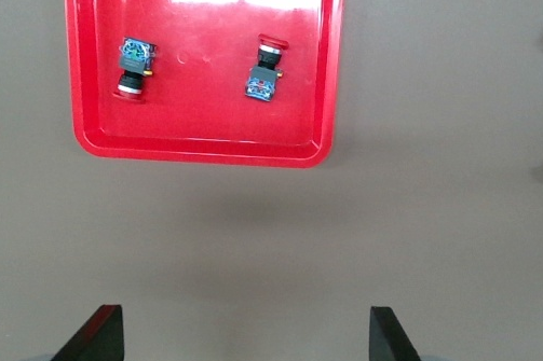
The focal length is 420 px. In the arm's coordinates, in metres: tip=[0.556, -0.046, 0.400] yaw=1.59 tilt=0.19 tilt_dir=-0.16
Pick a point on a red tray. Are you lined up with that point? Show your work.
Red tray: pixel (200, 1)
Where the gripper would land: (276, 122)
Error right in the picture ≈ -0.093 m
Error up in the picture ≈ 0.154 m
Picture right, in the arm's axes = (cos(yaw), sin(yaw)) = (cos(1.59), sin(1.59)) = (-0.019, 1.000)
Picture up, in the arm's axes = (-sin(yaw), cos(yaw)) = (-1.000, -0.019)
Move = error right × picture right + error up × picture up = -0.093 × (-0.019, 1.000) + 0.154 × (-1.000, -0.019) = (-0.152, -0.096) m
Target = tip + move = (0.556, -0.046) + (-0.152, -0.096) = (0.404, -0.142) m
Length of the move = √((-0.152)² + (-0.096)²) = 0.180 m
Lined up (within 0.02 m)? 0.180 ≥ 0.02, so no
